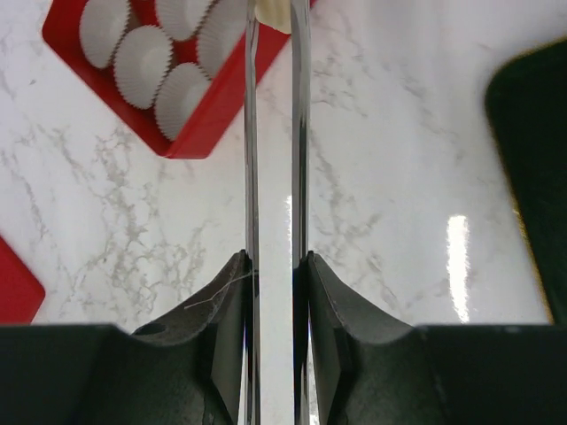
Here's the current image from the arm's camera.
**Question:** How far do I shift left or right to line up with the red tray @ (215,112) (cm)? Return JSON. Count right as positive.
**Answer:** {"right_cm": -6}

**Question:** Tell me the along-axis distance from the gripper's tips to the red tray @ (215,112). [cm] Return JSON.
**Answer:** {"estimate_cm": 19}

